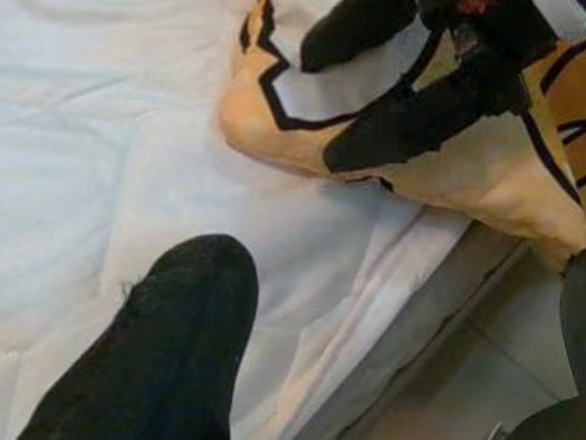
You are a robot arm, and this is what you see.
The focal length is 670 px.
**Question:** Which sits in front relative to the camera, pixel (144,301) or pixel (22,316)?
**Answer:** pixel (144,301)

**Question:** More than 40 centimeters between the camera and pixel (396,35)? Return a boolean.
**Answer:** false

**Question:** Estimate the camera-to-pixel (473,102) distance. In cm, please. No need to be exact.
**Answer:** 24 centimeters

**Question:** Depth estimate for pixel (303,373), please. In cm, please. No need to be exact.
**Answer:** 27 centimeters

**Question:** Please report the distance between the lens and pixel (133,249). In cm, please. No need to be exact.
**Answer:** 26 centimeters

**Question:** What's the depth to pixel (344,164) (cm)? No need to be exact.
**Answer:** 27 centimeters

